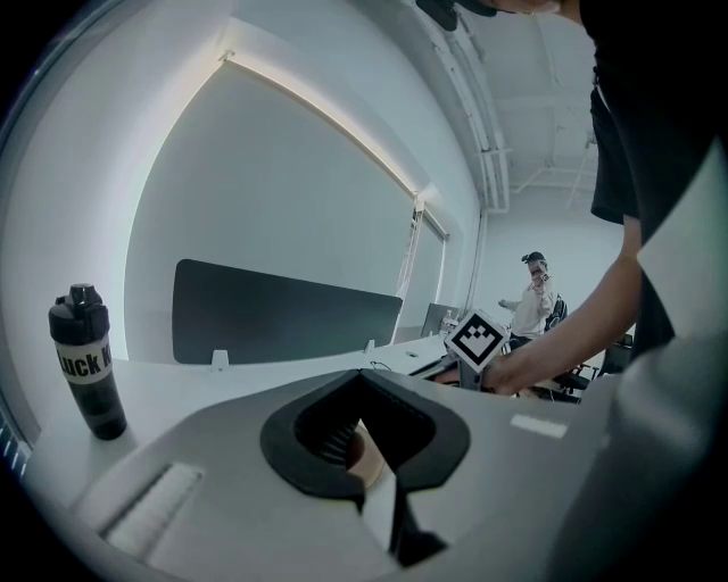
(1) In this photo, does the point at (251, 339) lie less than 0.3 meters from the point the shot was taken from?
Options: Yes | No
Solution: No
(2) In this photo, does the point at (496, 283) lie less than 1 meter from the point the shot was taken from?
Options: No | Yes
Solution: No
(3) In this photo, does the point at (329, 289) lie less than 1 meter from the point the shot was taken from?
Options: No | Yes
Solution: Yes
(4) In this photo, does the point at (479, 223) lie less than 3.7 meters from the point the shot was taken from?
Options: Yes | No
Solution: Yes
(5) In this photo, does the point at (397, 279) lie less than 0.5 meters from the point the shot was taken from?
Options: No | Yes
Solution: No
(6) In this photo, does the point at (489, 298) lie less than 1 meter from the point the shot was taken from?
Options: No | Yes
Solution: No
